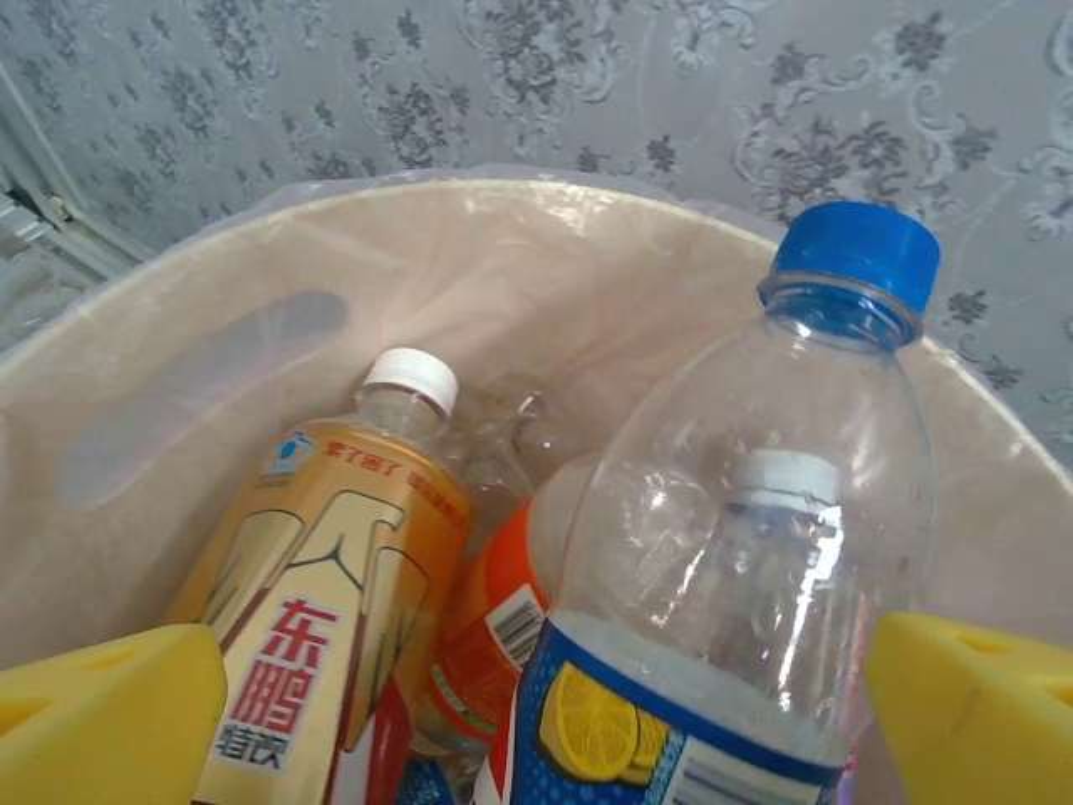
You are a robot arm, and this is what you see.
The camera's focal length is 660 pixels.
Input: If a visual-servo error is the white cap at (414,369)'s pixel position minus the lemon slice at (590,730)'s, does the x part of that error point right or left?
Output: left
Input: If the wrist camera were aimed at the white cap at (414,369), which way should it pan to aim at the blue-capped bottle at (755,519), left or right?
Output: right
